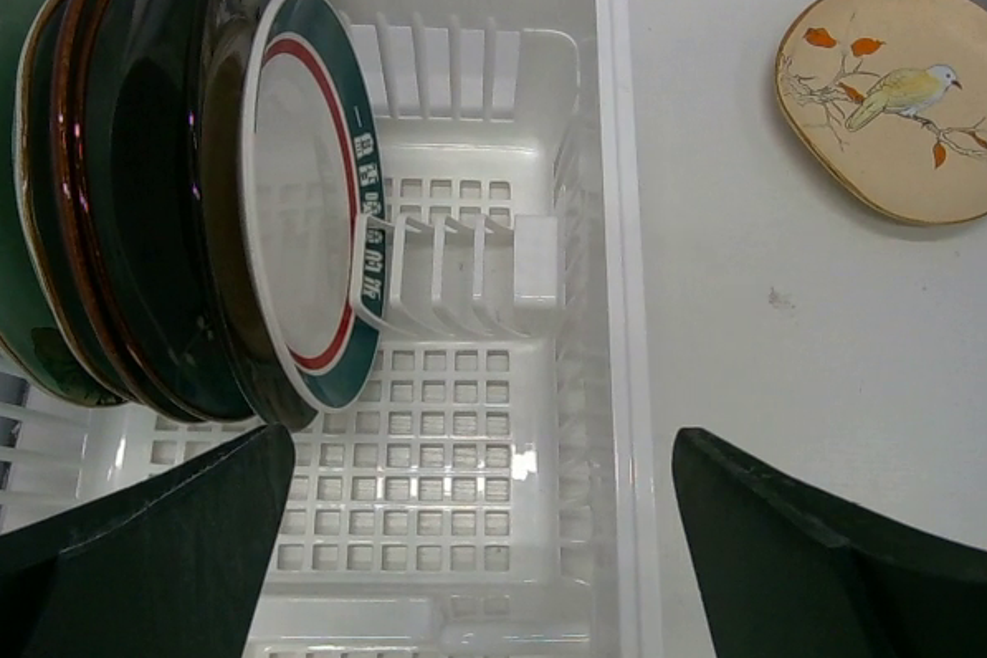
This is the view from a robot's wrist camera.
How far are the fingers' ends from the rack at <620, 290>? 15 centimetres
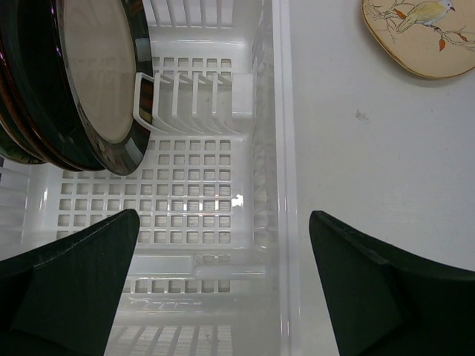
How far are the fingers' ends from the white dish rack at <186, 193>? 23 centimetres
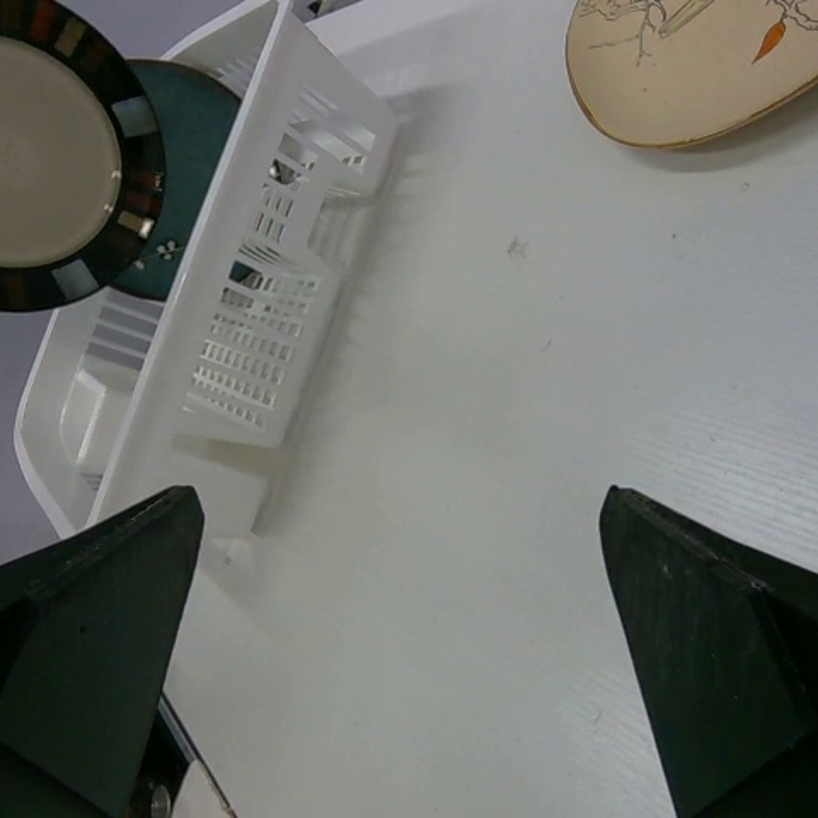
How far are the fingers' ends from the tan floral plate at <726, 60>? 32 centimetres
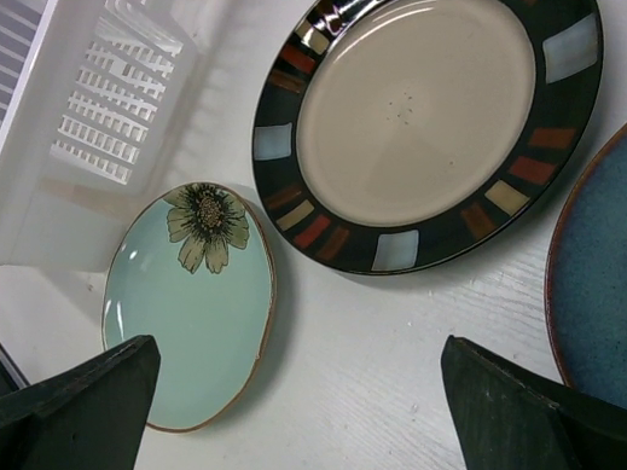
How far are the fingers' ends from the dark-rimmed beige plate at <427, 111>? 21 centimetres
